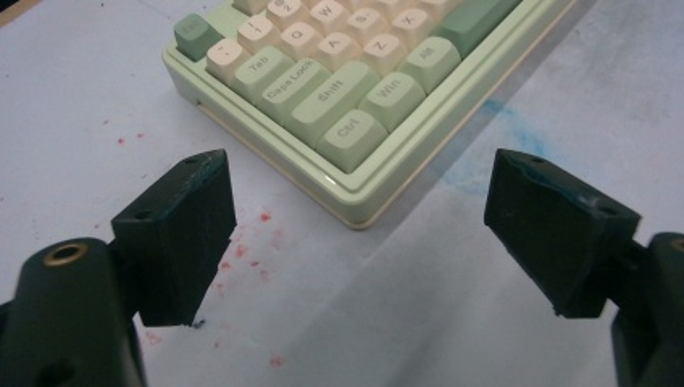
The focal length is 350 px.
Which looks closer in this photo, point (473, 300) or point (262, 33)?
point (473, 300)

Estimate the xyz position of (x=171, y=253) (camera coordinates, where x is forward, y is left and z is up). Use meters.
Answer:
(0.072, 0.035, -0.012)

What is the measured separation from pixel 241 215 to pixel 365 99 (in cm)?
7.4

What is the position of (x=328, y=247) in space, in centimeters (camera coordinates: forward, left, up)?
(14.0, 0.6, -2.1)

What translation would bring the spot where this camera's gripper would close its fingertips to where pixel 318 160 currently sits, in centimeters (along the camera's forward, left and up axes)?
(2.5, 1.4, 0.8)

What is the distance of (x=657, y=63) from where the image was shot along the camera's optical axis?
5.86 inches

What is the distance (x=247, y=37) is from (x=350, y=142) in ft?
0.259

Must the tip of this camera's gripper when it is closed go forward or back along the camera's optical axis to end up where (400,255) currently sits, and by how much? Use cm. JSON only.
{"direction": "forward", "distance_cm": 2.4}

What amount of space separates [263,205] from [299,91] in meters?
0.052

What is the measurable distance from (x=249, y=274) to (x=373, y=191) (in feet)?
0.201

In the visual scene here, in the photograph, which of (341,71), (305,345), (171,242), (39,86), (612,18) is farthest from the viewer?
(39,86)

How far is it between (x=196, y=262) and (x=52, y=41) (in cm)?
30.3

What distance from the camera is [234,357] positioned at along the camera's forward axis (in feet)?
0.414

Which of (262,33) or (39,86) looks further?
(39,86)

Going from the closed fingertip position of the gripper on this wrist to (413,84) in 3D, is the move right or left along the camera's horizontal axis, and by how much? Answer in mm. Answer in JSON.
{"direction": "right", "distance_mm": 23}

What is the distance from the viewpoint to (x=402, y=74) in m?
0.137

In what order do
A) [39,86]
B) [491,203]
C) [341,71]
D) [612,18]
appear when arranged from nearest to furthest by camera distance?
[491,203] → [341,71] → [612,18] → [39,86]

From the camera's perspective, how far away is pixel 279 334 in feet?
0.417

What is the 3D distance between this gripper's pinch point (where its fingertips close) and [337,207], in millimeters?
28

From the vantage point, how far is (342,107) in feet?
0.451

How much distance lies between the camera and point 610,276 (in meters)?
0.072

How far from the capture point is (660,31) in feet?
0.513

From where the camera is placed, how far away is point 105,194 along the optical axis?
17.9 centimetres

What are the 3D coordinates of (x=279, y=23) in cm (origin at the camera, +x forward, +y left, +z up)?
(16.6, 3.0, 8.1)

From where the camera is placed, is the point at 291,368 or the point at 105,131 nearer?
the point at 291,368

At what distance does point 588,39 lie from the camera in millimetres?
163

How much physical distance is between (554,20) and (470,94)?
2.63 inches
